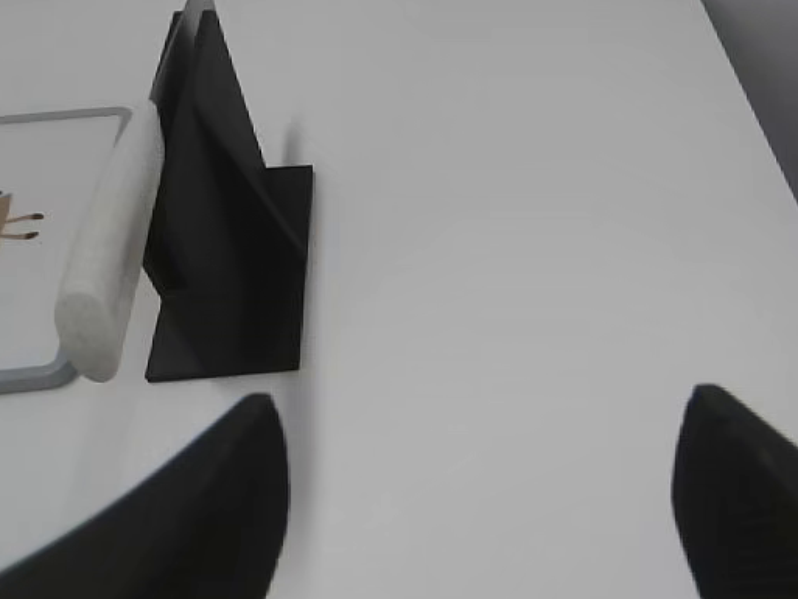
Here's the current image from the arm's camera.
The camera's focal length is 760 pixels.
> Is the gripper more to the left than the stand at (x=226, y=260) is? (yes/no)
No.
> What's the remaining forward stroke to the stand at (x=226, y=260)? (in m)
0.260
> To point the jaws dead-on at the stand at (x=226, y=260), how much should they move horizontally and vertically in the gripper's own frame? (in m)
left: 0.125, down: 0.071
